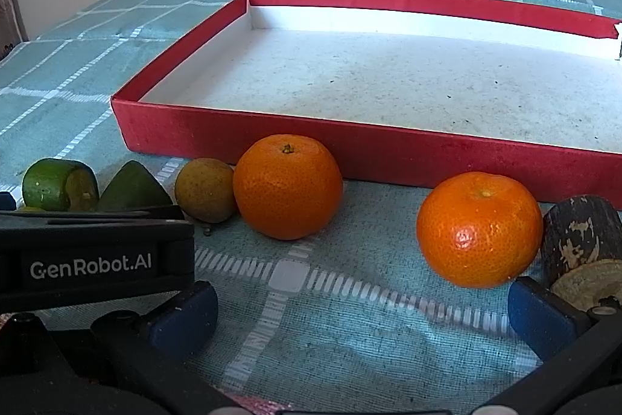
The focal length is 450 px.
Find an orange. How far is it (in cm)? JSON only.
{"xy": [480, 223], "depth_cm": 14.4}
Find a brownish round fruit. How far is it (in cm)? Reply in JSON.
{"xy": [205, 182], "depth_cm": 17.7}
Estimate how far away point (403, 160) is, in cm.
18.9
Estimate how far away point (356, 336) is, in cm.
14.5
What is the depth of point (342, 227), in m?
0.186
